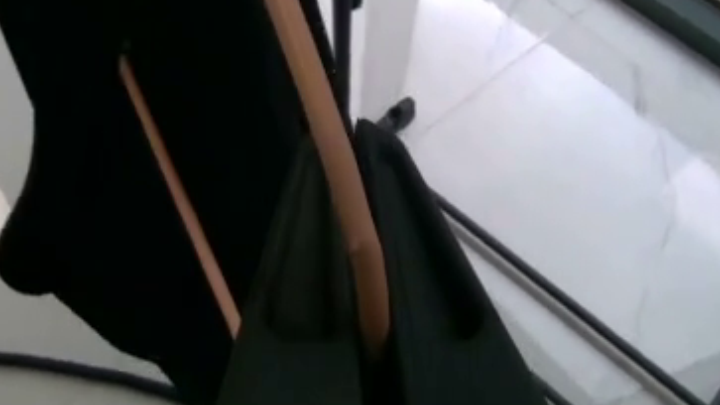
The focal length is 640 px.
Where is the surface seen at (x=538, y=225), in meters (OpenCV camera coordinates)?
(0.294, 0.034, 1.111)

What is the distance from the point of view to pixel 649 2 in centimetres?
123.0

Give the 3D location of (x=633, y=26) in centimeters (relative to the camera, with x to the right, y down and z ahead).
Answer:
(52.2, -34.1, 126.2)

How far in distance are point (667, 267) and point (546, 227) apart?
192 mm

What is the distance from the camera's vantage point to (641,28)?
4.130 feet

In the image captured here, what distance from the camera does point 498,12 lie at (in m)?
1.283

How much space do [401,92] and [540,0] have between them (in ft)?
1.156

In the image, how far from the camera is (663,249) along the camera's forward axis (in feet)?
3.588

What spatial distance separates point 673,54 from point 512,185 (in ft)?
1.364

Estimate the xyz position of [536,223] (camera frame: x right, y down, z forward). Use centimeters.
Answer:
(29.1, 3.1, 111.2)

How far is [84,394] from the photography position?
0.979 metres

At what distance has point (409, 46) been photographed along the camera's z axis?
4.109 feet

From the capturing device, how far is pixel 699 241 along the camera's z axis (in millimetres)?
1099

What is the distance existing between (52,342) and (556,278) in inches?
32.12

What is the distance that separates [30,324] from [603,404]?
0.899m

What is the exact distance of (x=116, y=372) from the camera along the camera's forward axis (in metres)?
0.989

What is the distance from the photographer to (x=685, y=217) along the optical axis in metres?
1.114

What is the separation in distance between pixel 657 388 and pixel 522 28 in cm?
67.5
